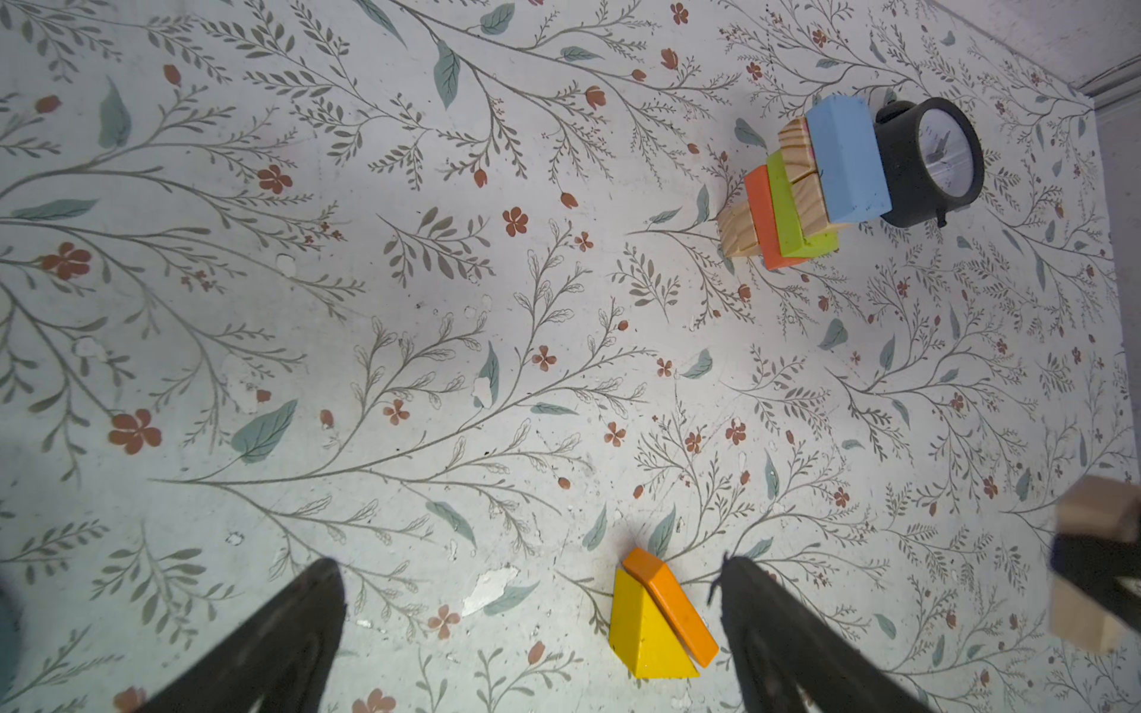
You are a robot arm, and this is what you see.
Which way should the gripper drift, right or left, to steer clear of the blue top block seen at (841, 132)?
Left

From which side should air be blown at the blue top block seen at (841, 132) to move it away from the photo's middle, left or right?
Left

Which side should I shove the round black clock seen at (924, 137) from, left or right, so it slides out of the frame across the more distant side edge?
Right

